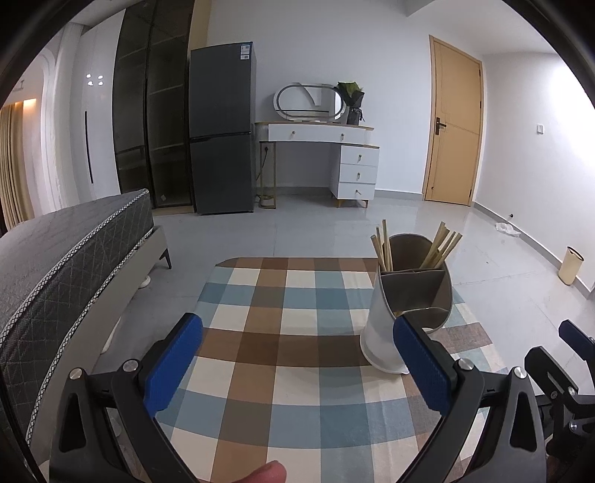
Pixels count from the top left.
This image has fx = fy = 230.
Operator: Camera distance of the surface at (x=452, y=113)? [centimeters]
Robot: 183.8 cm
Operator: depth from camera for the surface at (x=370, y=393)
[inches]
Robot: 10.3 in
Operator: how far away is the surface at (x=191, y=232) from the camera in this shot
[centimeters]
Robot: 148.2 cm
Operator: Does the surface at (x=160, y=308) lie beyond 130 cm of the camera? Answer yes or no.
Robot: No
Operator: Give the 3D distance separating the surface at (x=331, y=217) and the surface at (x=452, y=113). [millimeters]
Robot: 2063 mm
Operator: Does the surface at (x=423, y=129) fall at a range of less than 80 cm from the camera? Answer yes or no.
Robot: No
